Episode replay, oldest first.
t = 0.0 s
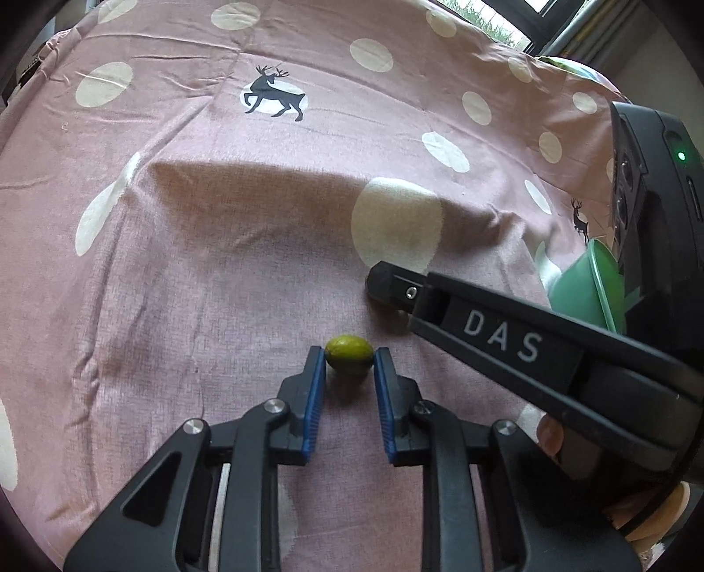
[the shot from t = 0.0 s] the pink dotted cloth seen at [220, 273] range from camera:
12.3 centimetres
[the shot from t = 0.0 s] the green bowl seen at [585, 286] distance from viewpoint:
15.4 centimetres
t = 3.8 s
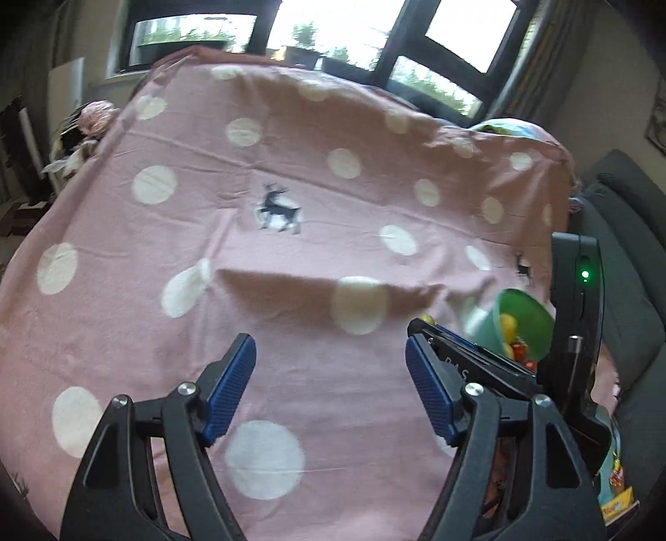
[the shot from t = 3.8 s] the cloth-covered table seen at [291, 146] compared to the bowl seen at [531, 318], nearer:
the bowl
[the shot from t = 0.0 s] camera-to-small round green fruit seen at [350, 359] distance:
11.9 centimetres
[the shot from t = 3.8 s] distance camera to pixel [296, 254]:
29.2 centimetres
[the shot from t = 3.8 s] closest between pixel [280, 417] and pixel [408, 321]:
pixel [280, 417]
